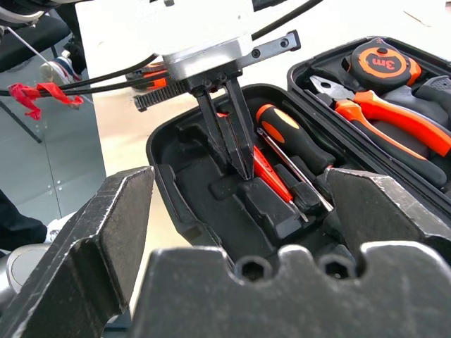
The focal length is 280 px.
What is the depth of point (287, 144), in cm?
22.8
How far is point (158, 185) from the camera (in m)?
0.214
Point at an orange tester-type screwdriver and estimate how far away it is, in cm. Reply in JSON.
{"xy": [263, 170], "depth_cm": 21.7}
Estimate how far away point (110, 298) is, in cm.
6.6
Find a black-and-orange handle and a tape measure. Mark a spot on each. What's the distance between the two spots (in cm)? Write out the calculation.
Black-and-orange handle: pixel (284, 129), depth ≈ 23.0 cm
Tape measure: pixel (382, 70), depth ≈ 24.8 cm
Difference across the image ≈ 10.9 cm
Depth difference = 24.8 − 23.0 = 1.8 cm
Distance = √(difference across the image² + depth difference²) = √(10.9² + 1.8²) = 11.0 cm
